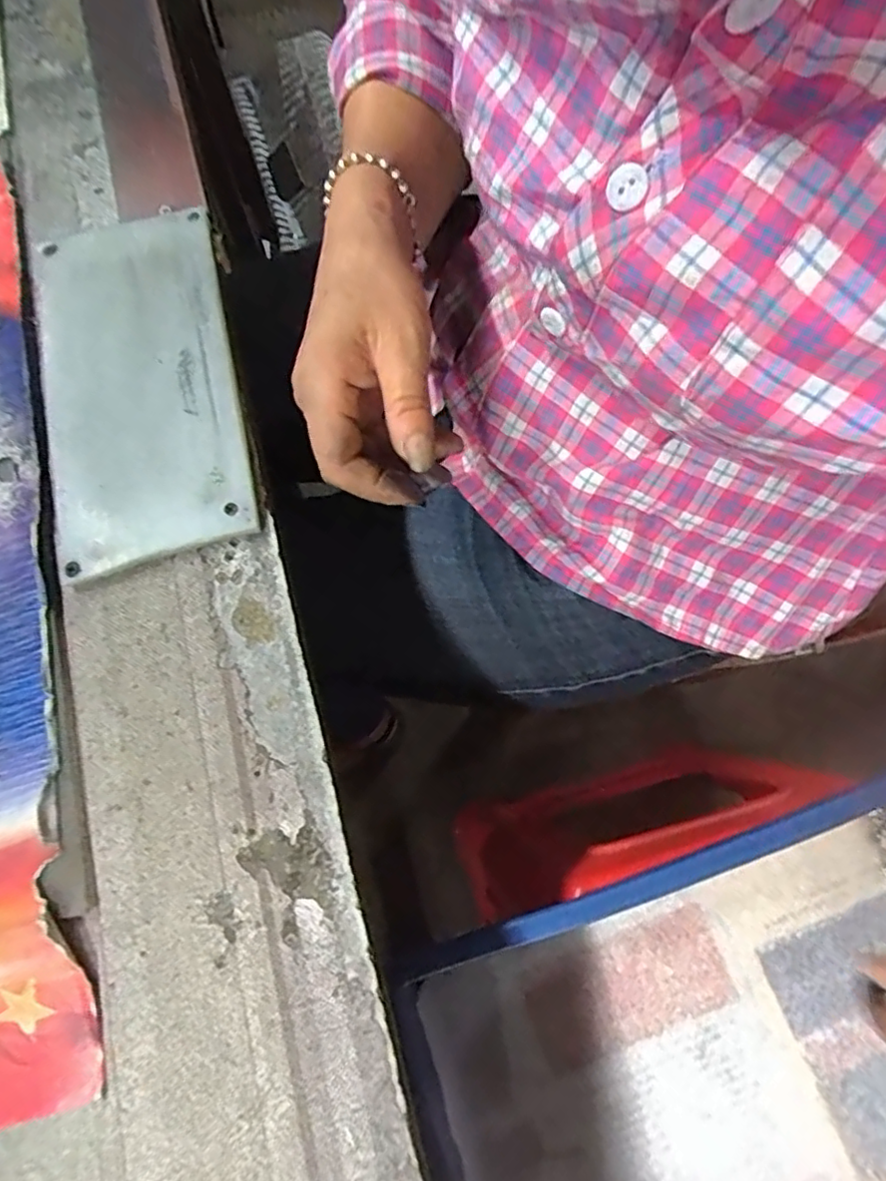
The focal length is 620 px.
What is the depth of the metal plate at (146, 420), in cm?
31.7
